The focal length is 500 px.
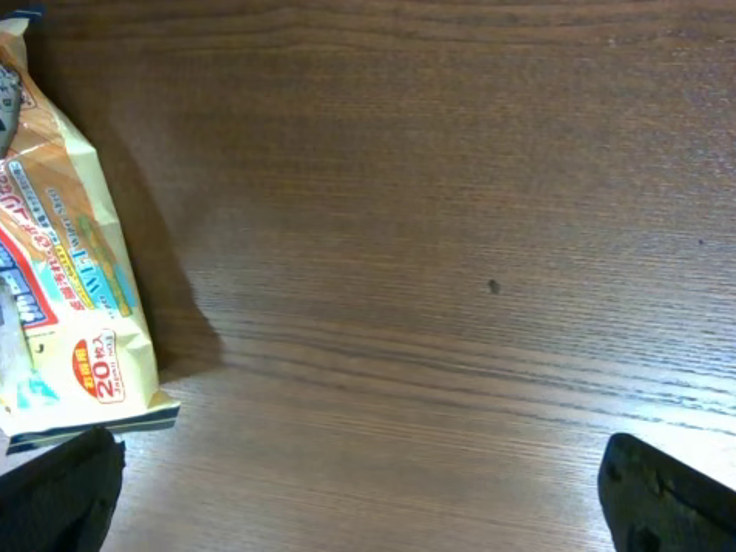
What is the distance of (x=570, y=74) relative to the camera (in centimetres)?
20.0

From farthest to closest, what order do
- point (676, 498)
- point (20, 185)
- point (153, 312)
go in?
point (153, 312)
point (20, 185)
point (676, 498)

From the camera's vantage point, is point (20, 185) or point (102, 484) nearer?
point (102, 484)

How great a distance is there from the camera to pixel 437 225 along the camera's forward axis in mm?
228

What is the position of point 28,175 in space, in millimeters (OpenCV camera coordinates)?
(-158, -47, 228)

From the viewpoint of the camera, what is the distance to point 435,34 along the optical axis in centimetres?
20.5

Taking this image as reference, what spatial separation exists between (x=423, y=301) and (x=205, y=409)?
142mm

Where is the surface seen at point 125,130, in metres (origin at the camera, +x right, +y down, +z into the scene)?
(-0.119, -0.072, 0.242)

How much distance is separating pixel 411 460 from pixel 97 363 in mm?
173

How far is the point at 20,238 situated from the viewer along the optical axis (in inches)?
9.21

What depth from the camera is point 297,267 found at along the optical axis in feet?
0.81

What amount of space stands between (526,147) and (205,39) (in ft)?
0.49

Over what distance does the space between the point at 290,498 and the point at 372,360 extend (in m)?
0.11

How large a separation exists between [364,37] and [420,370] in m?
0.16

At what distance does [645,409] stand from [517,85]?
0.16 m

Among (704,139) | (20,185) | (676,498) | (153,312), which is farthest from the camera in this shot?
(153,312)

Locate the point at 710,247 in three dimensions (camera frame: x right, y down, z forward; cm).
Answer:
(14.3, -1.2, 21.0)

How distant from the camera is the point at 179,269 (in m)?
0.26

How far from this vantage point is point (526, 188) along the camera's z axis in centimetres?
21.6

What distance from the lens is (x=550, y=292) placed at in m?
0.23

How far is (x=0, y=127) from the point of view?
0.714ft

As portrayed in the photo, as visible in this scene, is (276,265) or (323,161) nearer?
(323,161)

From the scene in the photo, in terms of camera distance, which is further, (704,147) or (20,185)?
(20,185)
